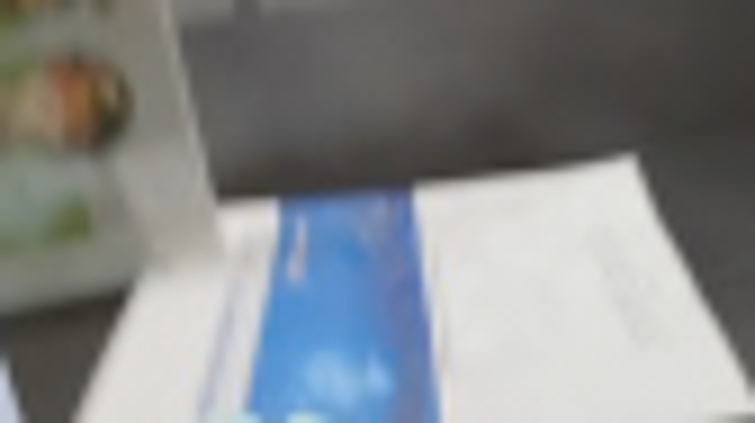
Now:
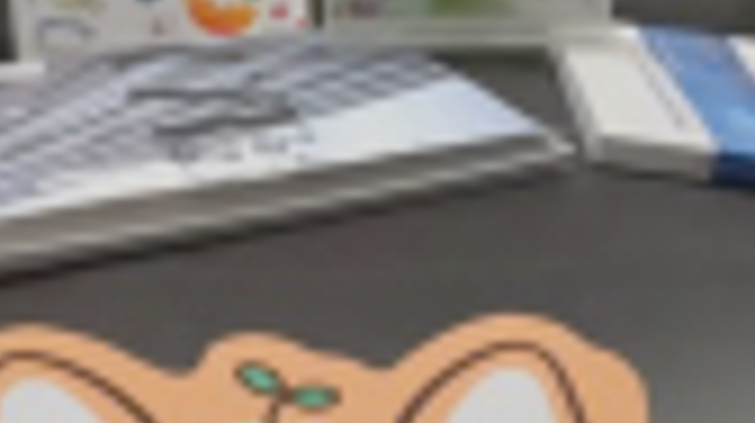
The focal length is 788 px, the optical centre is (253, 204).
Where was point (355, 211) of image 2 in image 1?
out of view
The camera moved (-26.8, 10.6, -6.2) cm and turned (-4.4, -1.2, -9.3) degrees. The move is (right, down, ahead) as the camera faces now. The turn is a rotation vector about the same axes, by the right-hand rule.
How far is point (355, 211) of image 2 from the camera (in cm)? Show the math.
Same point in image 1: out of view, so can't triangulate
Depth by eye ~ 35.9 cm
